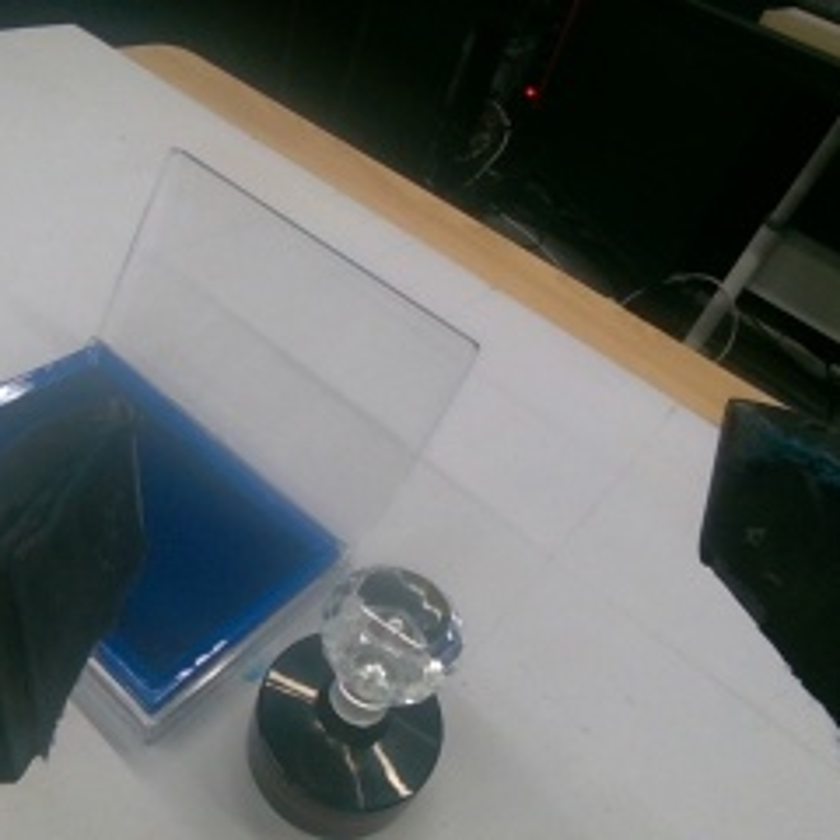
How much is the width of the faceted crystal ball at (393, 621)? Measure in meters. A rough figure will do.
~0.03 meters
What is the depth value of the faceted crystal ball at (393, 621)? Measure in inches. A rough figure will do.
~7 inches
